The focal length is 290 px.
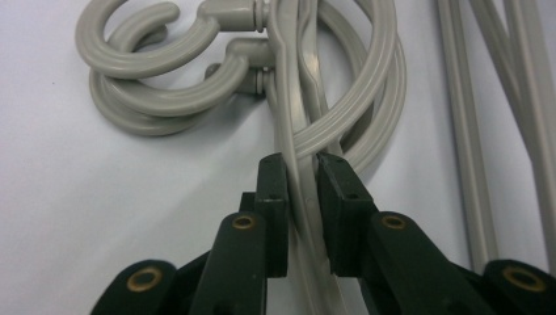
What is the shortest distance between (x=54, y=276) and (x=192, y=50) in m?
0.10

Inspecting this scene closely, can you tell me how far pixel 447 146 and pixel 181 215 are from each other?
0.450 feet

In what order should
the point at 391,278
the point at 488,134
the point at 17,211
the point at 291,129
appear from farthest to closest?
1. the point at 488,134
2. the point at 17,211
3. the point at 291,129
4. the point at 391,278

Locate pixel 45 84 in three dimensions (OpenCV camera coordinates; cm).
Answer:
(-11.5, -3.6, 14.0)

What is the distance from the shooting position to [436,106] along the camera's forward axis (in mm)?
156

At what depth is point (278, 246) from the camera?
76 millimetres

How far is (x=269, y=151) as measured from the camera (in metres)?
0.14

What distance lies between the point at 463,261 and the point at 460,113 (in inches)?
3.04

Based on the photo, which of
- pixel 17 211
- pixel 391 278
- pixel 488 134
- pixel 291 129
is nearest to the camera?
pixel 391 278

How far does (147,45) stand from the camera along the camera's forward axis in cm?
14.9

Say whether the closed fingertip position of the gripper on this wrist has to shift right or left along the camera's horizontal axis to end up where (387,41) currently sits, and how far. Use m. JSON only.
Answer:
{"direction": "right", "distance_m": 0.031}

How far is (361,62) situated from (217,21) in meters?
0.07

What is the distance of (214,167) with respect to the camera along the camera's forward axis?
13.3 cm

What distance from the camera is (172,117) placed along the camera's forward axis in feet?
0.43

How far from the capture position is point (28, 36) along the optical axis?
14.8cm

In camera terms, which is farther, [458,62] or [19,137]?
[458,62]

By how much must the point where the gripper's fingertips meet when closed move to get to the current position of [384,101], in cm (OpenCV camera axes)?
(3.4, -3.0, 0.2)

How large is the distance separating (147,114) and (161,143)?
0.052 feet

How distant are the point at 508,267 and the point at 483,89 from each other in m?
0.14

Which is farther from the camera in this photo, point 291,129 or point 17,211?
point 17,211

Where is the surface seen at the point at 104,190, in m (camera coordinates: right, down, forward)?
(-0.077, 0.015, 0.125)

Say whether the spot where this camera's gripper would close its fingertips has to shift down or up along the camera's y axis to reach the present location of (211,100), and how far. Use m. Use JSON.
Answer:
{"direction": "up", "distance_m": 0.030}

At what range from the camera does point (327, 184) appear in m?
0.09

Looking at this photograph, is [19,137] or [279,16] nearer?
[279,16]

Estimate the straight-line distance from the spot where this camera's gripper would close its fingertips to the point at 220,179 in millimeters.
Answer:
40

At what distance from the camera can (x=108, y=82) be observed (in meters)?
0.12

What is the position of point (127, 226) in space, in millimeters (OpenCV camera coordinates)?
(-64, 29, 121)
